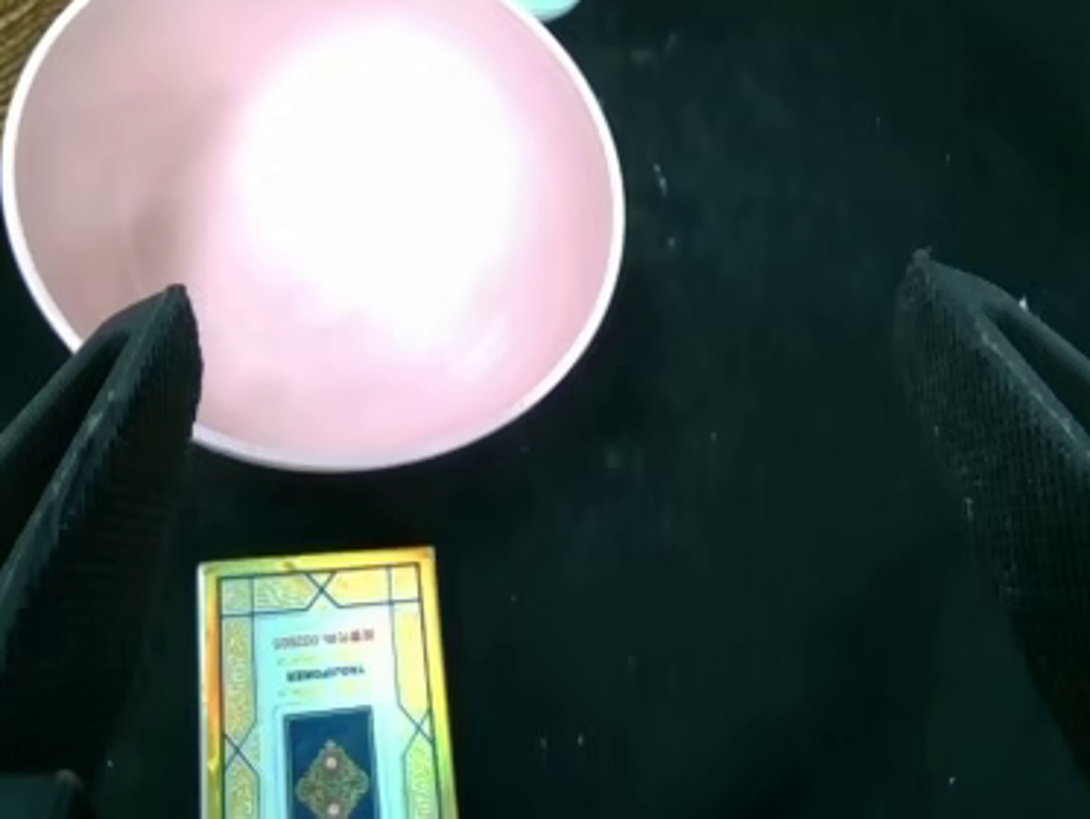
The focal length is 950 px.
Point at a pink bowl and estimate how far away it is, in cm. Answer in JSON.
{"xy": [308, 144], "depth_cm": 29.0}
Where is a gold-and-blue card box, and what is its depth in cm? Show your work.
Pixel: (328, 764)
Edges: (202, 709), (445, 698)
Size in pixels = √((445 - 202)² + (709 - 698)²) = 243 px
Actual size ≈ 5.9 cm
Distance from the camera = focal length · actual size / size in pixels = 950 · 5.9 / 243 = 23.1 cm
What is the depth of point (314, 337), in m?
0.277
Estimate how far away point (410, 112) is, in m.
0.288
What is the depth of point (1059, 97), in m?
0.404
